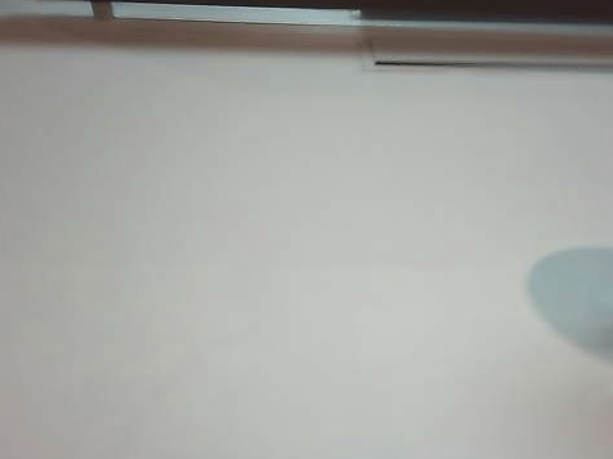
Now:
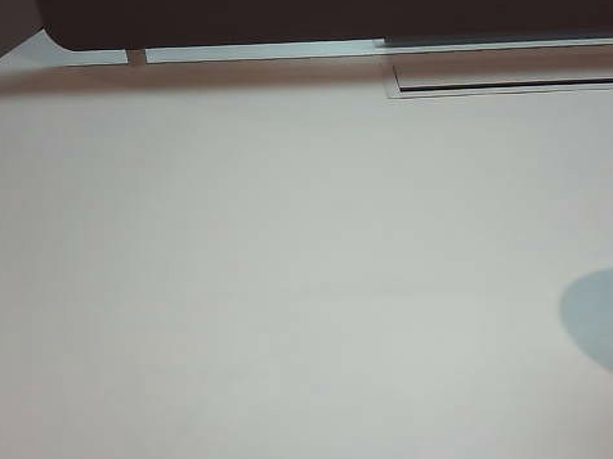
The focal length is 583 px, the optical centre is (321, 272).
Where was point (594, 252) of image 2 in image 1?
[563, 232]
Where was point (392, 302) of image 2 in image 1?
[366, 273]
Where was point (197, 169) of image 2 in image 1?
[167, 130]
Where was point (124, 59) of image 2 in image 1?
[89, 12]
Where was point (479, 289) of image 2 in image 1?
[452, 264]
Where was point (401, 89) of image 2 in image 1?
[376, 61]
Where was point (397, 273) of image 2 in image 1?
[372, 244]
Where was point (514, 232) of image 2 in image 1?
[487, 209]
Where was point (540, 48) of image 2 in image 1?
[514, 30]
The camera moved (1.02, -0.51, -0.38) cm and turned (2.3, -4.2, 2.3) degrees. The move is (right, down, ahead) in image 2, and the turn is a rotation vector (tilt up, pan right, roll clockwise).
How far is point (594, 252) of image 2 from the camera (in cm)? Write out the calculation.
Same point in image 1: (563, 232)
Lens distortion: small
Without the rotation = (563, 232) rotated by (-2.3, 4.2, -2.3) degrees = (613, 244)
Disparity in x = 613 − 594 = 19 px
Pixels from centre = 613 − 321 = 292 px
Depth = (focal length × move right − pixels from centre × move ahead) ÷ disparity = (583 × 1.02 − 292 × (-0.38)) ÷ 19 = (594.66 − (-110.96)) ÷ 19 = 705.62 ÷ 19 = 37.1 cm
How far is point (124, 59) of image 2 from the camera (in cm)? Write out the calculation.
Same point in image 1: (89, 12)
Lens distortion: small
Without the rotation = (89, 12) rotated by (-2.3, 4.2, -2.3) degrees = (131, 54)
Disparity in x = 131 − 124 = 7 px, too small to triangulate
Depth ≈ 74.1 cm
